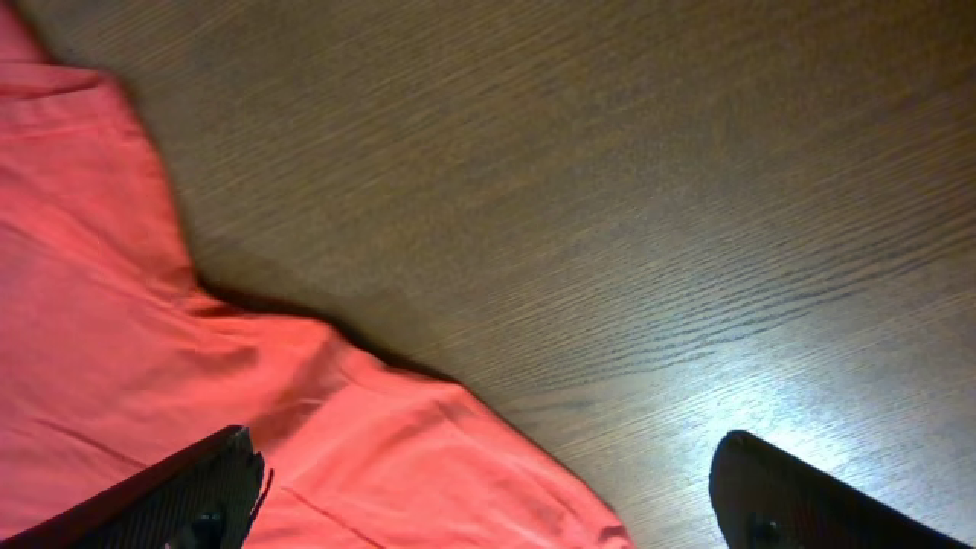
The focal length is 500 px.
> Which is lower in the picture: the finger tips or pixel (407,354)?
the finger tips
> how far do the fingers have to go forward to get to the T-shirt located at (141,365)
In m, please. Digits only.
0.173
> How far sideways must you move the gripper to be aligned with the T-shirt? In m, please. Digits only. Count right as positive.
-0.208
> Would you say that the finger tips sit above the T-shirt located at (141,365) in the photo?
no
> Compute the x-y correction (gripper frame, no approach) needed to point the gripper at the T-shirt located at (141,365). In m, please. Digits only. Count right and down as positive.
[-0.208, 0.103]
